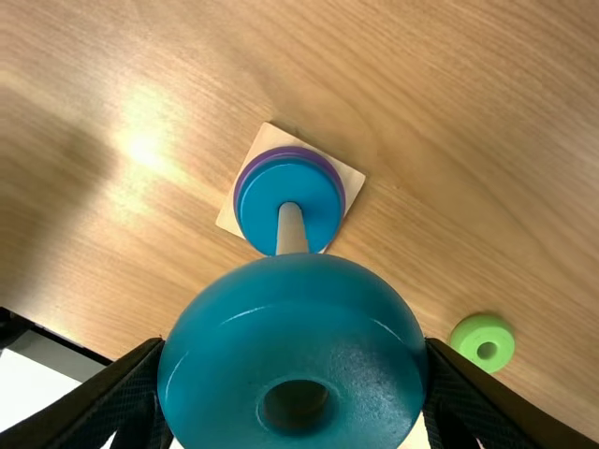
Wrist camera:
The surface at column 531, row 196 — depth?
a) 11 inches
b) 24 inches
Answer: a) 11 inches
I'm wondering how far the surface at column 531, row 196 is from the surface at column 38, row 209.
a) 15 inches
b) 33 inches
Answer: a) 15 inches
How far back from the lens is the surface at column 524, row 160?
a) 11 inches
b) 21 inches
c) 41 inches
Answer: a) 11 inches
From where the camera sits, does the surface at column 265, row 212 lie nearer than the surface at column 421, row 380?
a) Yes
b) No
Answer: b) No
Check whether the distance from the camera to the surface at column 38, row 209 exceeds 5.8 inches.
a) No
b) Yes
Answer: b) Yes
